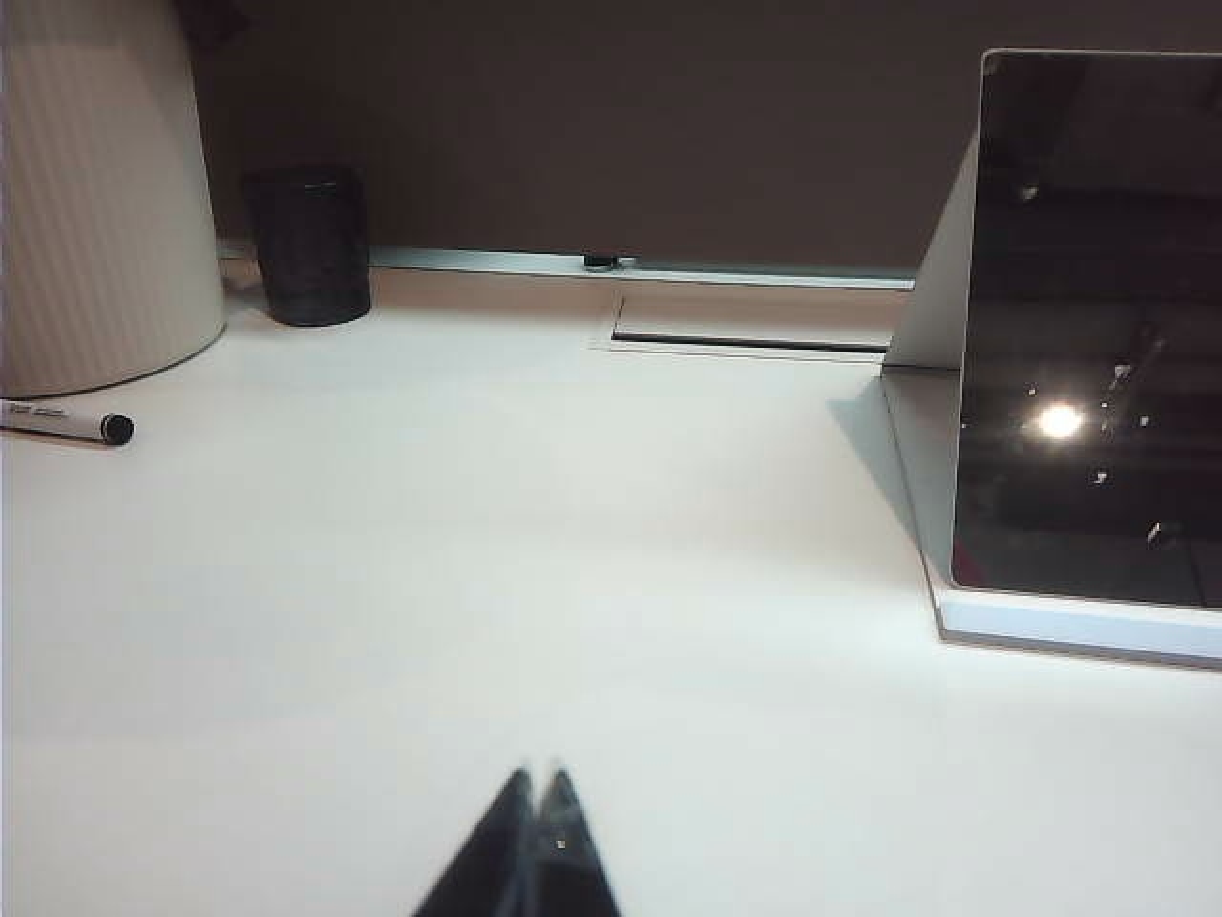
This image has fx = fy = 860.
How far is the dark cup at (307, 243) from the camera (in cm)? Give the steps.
Real size ~ 11.1 cm
Edges: (300, 166), (316, 326)
Apparent size = sqrt((316 - 300)**2 + (326 - 166)**2) = 161 px
Depth = focal length * real size / apparent size = 860 * 11.1 / 161 = 59.3 cm
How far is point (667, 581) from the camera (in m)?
0.376
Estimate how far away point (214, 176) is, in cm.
72.1
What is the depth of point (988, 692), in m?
0.320
